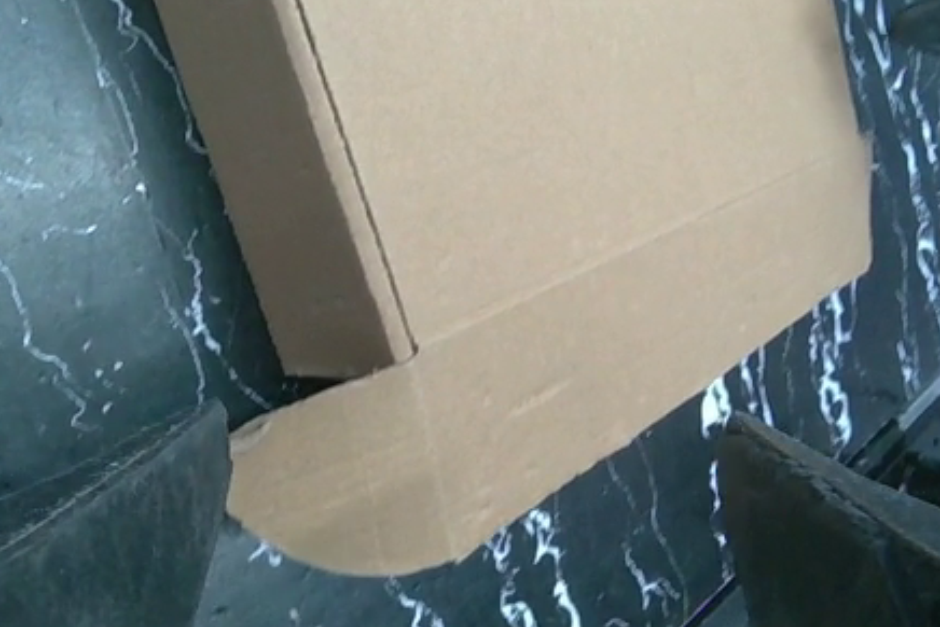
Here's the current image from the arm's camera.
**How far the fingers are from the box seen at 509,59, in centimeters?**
12.3 cm

